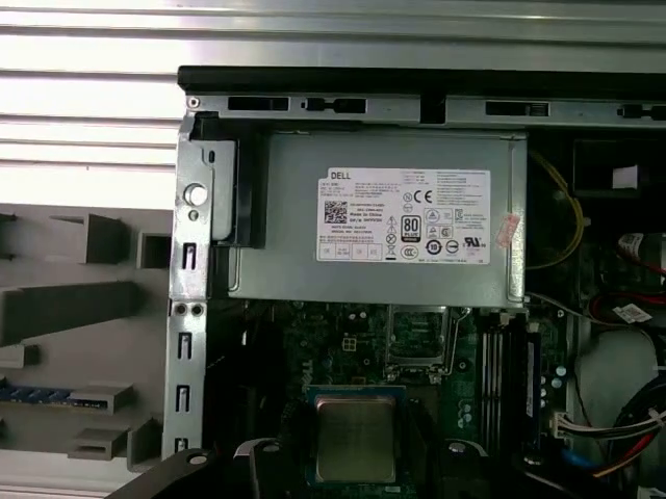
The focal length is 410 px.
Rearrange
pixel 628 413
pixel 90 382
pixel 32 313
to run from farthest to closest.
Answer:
pixel 90 382, pixel 628 413, pixel 32 313

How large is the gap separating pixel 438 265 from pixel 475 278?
0.02 m

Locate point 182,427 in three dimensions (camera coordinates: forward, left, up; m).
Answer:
(0.172, 0.063, -0.073)

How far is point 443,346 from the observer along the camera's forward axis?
32.2 centimetres

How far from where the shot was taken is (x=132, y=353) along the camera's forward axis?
0.34 meters

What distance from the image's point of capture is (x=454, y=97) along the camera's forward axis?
17.7 cm

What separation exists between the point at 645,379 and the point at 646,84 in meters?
0.26

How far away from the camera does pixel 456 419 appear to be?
32.1 cm

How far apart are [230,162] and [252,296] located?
0.06 meters

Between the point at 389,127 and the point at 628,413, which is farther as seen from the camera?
the point at 628,413

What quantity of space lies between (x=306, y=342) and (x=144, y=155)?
214mm

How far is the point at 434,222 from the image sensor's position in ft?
0.61

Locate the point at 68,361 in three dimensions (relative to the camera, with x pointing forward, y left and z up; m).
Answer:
(0.345, 0.225, -0.090)

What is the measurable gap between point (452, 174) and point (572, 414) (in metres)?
0.25

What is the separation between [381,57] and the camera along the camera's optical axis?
0.35 m

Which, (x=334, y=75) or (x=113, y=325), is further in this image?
(x=113, y=325)

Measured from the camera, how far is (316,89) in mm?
178

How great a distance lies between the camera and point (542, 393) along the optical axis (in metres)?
0.31

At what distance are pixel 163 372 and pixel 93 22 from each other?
31.4 cm

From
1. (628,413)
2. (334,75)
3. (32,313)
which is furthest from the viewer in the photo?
(628,413)

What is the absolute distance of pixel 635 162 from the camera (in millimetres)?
186

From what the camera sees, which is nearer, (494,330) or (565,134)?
(565,134)

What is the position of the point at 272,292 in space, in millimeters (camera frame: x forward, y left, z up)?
(188, 28, -17)
